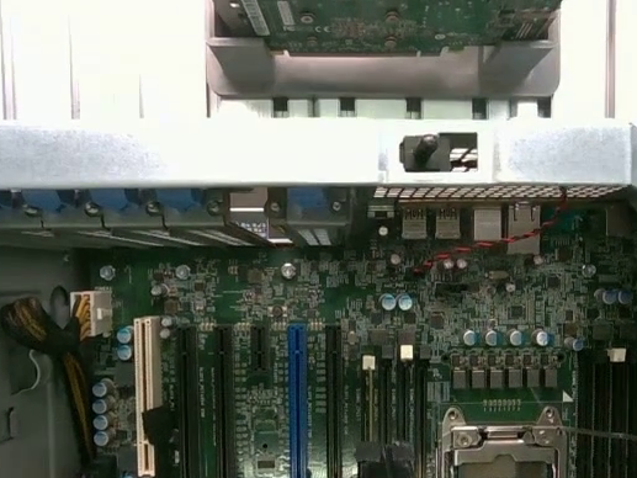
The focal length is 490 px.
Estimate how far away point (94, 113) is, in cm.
28.1
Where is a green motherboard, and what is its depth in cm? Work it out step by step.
Location: (302, 25)
Opposite edges: (251, 24), (548, 24)
Size in pixels = 548 - 251 = 297 px
Real size: about 14.6 cm
Distance from the camera = focal length * real size / size in pixels = 490 * 14.6 / 297 = 24.1 cm
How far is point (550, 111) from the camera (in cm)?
29.1
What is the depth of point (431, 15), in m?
0.23
